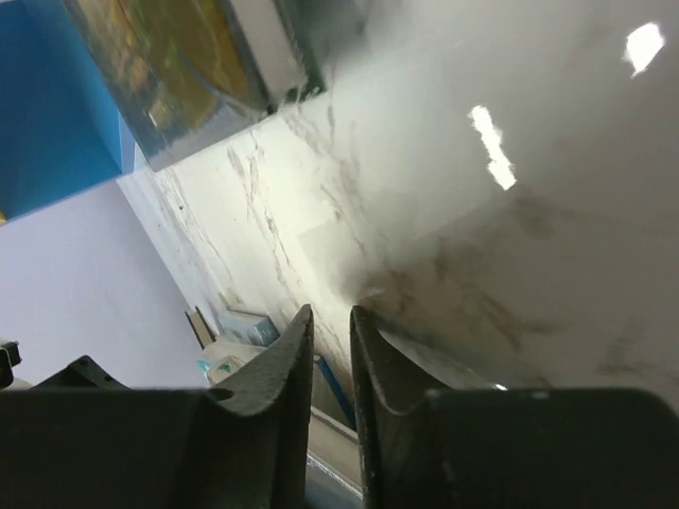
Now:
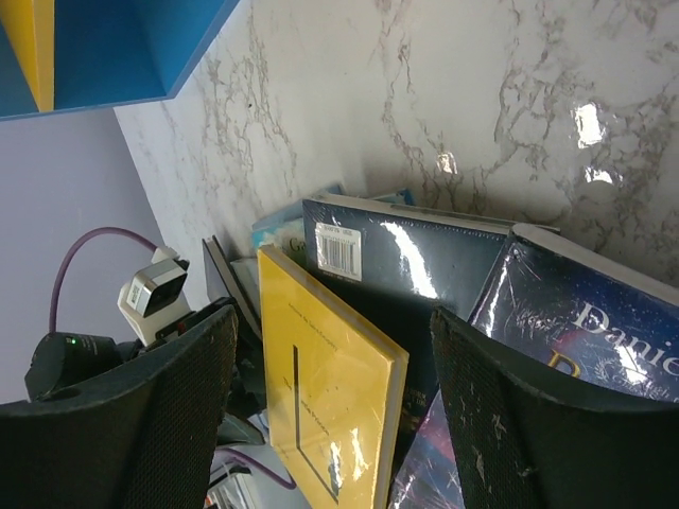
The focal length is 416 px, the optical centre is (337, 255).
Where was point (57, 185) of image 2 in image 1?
[67, 242]
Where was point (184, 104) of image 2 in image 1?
[141, 180]
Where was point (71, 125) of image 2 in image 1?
hidden
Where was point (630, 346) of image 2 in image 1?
out of view
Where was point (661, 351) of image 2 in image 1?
out of view
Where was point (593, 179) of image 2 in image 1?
hidden
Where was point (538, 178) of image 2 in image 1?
hidden
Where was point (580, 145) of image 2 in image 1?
hidden
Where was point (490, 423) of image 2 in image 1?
on the gripper
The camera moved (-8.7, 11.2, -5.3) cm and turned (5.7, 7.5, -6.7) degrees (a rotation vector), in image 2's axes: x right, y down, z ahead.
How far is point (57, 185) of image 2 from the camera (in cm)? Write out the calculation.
Match in image 1: (67, 242)
Lens distortion: small
Without the rotation = (67, 242) rotated by (-5.7, -7.5, 6.7) degrees = (-16, 246)
Parallax in x = -16 - 57 = -73 px
Pixels from centre = -16 - 337 = -353 px
Depth = (focal length · move right - pixels from centre · move ahead) / parallax = (416 · (-8.7) - (-353) · (-5.3)) / (-73) = (-3619.2 - 1870.9) / (-73) = -5490.1 / (-73) = 75.2 cm
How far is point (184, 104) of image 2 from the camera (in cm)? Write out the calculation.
Match in image 1: (141, 180)
Lens distortion: small
Without the rotation = (141, 180) rotated by (-5.7, -7.5, 6.7) degrees = (82, 191)
Parallax in x = 82 - 184 = -102 px
Pixels from centre = 82 - 337 = -255 px
Depth = (focal length · move right - pixels from centre · move ahead) / parallax = (416 · (-8.7) - (-255) · (-5.3)) / (-102) = (-3619.2 - 1351.5) / (-102) = -4970.7 / (-102) = 48.7 cm
